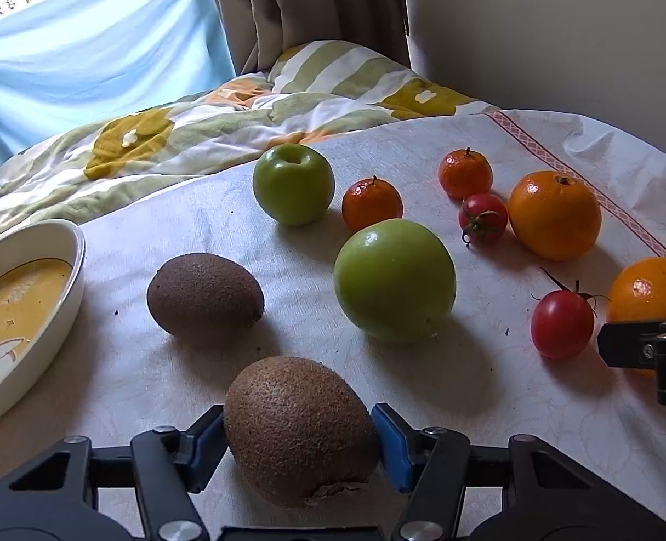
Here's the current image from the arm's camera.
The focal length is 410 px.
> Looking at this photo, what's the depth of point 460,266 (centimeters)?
Roughly 23 centimetres from the viewpoint.
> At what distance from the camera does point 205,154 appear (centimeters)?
Somewhere near 78 centimetres.
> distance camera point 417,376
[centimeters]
Maybe 18 centimetres.
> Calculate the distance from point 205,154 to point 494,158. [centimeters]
Roughly 61 centimetres.
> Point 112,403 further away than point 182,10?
no
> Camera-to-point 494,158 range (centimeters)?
32 centimetres from the camera.
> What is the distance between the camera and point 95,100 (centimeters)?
Roughly 124 centimetres.
